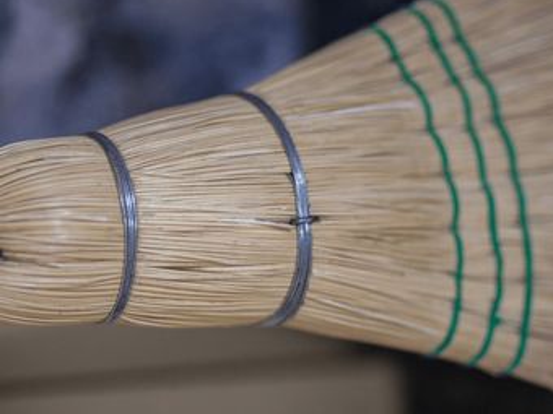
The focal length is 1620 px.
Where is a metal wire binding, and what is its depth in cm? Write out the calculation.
Position in the image: (296, 221)
Edges: (267, 103), (298, 310)
Size in the image = sqrt((298 - 267)^2 + (310 - 103)^2) = 209 px
Actual size: about 11.0 cm
Distance = focal length * actual size / size in the image = 1620 * 11.0 / 209 = 85.3 cm
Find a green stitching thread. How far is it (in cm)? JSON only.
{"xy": [511, 168], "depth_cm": 88.4}
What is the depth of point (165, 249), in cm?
81.9
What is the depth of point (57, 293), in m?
0.807
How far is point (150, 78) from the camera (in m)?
1.045
